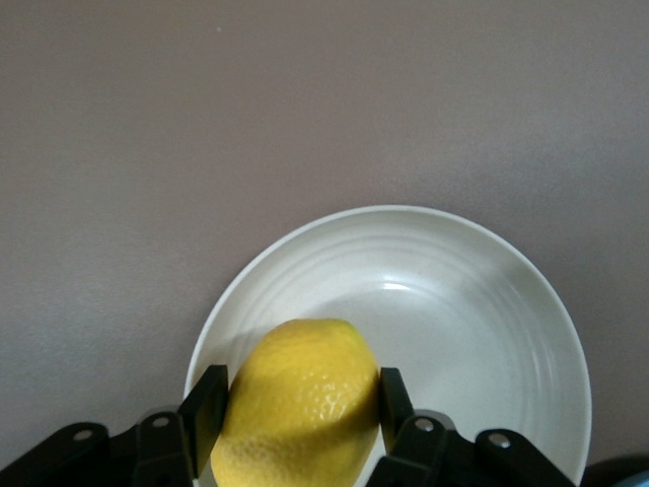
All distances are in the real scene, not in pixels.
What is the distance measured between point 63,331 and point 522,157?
0.267 meters

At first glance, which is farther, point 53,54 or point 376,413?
point 53,54

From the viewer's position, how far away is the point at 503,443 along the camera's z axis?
10.3 cm

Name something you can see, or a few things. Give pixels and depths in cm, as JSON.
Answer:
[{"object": "yellow lemon", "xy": [300, 407], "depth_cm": 14.0}, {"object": "beige plate", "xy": [456, 335], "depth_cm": 20.8}]

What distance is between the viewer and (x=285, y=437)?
0.447 ft

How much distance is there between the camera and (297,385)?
14.4 centimetres

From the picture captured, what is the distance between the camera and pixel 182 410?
121mm

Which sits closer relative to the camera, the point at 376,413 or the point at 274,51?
the point at 376,413

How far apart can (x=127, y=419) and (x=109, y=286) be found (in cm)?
7.0

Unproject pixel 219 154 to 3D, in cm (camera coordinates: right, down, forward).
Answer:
(-5.8, -5.0, 21.1)

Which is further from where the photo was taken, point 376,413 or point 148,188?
point 148,188

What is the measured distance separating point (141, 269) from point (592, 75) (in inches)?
10.93

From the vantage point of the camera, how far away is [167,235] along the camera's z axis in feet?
0.682

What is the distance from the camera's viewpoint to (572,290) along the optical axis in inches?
8.71

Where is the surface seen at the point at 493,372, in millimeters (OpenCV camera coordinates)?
(88, 66, 207)

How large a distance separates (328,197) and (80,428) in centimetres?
14.9

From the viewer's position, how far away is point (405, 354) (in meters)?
0.207

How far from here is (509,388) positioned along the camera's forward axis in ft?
0.677
